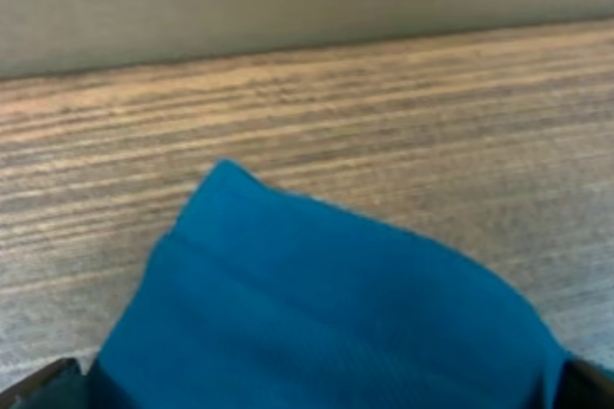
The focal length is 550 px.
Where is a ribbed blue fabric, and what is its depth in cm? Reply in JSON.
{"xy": [330, 364], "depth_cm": 10.2}
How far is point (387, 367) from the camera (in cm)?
10.3
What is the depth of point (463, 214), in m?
0.126
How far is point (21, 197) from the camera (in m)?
0.115
